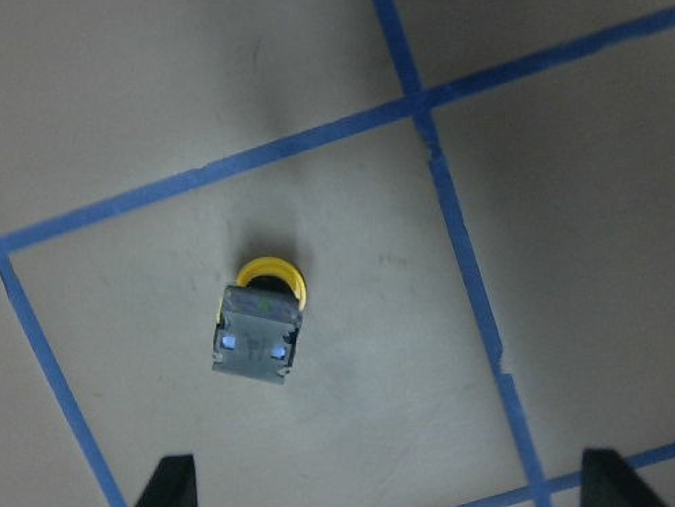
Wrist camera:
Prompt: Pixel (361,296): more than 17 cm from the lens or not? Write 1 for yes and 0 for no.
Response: 1

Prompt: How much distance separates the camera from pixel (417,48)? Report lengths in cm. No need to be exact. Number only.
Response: 32

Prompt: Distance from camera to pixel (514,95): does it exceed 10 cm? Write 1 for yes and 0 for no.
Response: 1

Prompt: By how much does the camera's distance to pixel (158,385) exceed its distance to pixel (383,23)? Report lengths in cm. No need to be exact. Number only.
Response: 5

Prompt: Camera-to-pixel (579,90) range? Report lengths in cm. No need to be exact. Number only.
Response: 32

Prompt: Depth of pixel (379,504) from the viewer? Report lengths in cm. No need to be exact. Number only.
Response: 38

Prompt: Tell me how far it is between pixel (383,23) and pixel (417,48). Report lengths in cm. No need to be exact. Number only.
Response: 2

